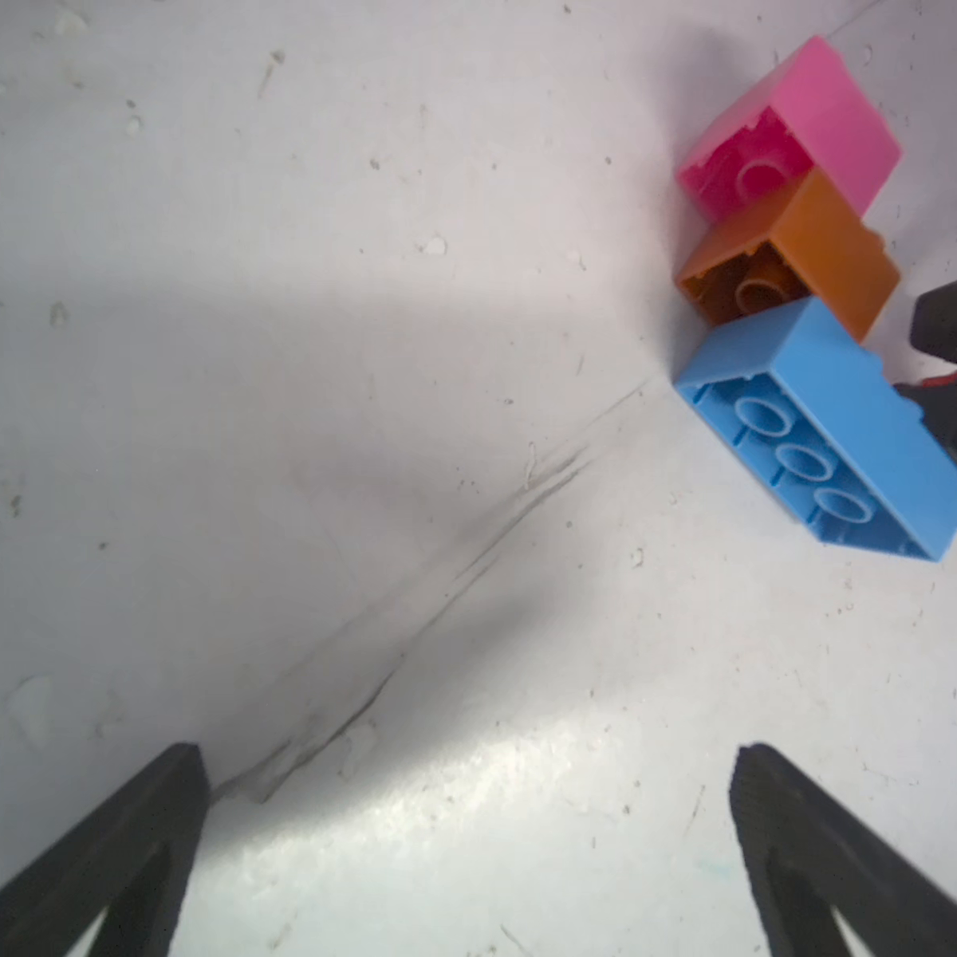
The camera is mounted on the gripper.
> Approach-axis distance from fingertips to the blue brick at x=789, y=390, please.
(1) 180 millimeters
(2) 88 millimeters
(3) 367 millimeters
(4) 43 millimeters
4
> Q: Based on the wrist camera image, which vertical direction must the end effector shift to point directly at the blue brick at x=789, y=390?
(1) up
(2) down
1
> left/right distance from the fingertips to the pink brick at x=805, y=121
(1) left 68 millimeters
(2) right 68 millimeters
2
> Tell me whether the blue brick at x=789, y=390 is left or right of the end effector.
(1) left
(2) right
2
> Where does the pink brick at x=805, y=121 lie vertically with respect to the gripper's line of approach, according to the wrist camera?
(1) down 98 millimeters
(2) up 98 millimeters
2
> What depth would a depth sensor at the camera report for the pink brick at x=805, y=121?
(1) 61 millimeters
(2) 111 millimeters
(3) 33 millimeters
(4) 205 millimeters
2
